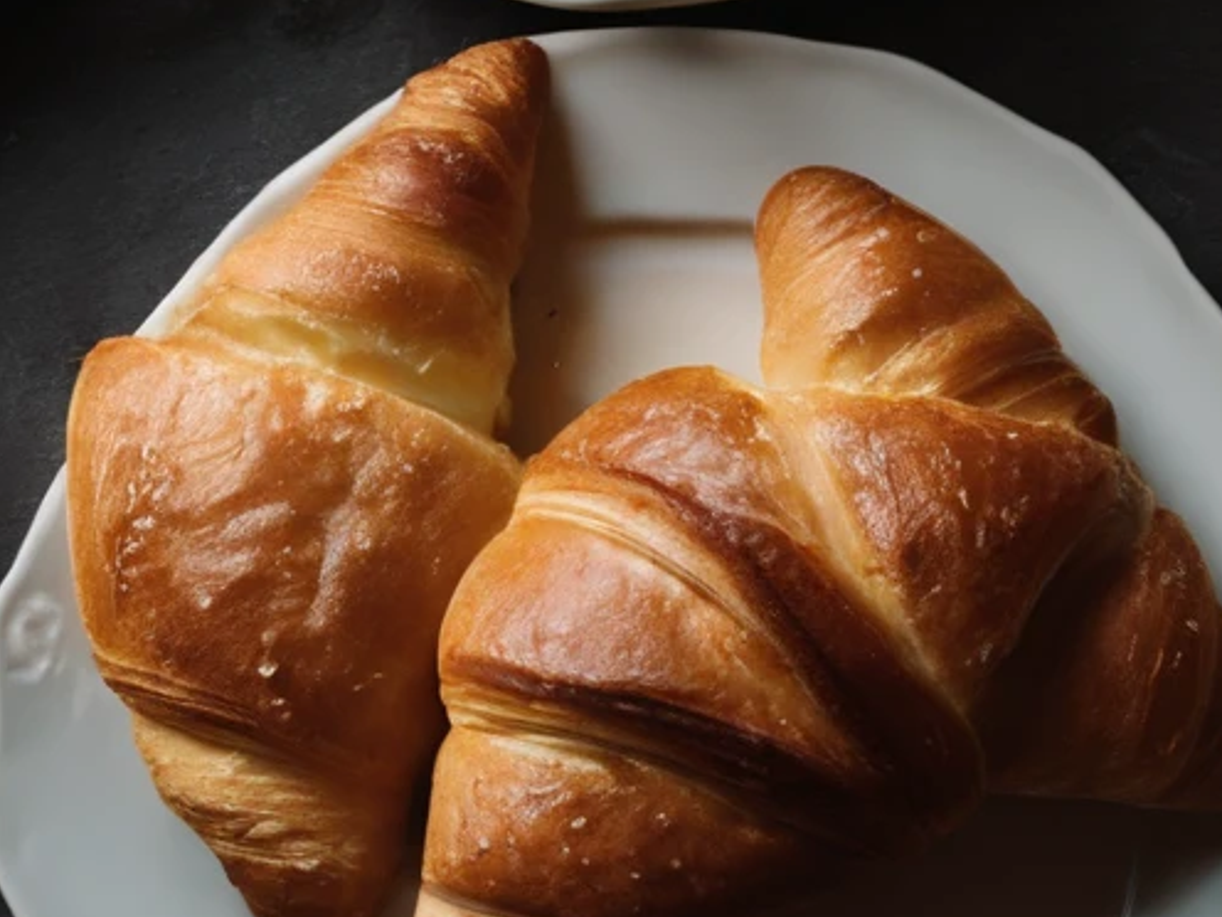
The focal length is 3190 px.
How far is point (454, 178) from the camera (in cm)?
46.5
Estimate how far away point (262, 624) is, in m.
0.453
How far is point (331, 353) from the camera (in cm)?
46.1
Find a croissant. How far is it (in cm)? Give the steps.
Position in the image: (314, 499)
Endpoints: (235, 883), (420, 75)
Apparent size = sqrt((420 - 235)**2 + (883 - 75)**2) = 829 px
Physical size ~ 12.0 cm
Distance = focal length * physical size / apparent size = 3190 * 12.0 / 829 = 46.2 cm
